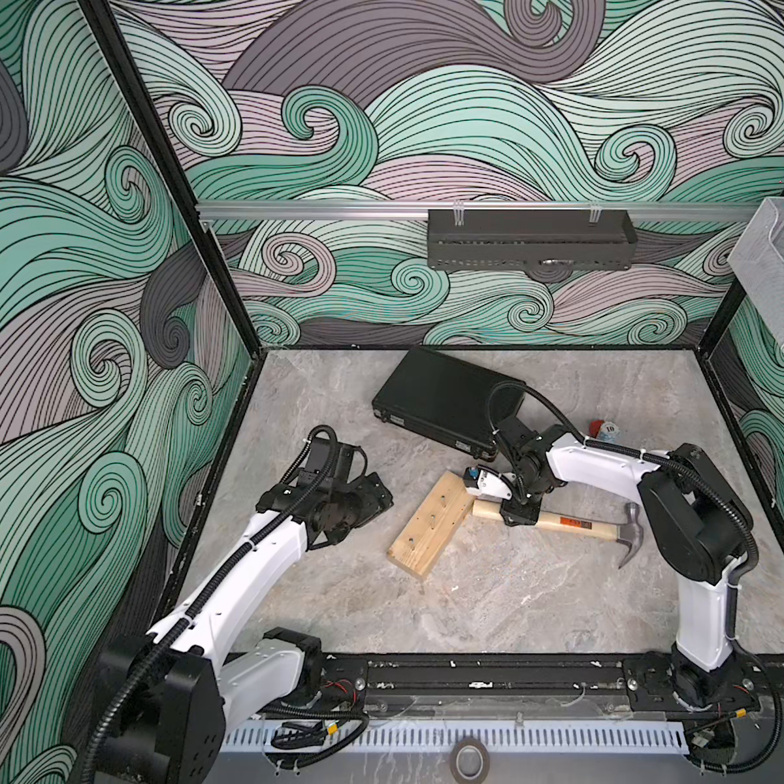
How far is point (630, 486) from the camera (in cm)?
56.5
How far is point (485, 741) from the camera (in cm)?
70.5
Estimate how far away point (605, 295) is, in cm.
116.8
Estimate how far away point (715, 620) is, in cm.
57.7
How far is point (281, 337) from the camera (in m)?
1.259
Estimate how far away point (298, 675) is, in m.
0.633
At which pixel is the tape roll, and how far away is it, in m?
(468, 754), 0.689 m
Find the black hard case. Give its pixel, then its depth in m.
(436, 394), 1.296 m
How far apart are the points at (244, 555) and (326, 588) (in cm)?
38.7
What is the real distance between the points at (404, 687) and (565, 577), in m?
0.327
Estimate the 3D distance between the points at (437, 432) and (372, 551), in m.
0.268
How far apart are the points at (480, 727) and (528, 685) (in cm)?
9.8
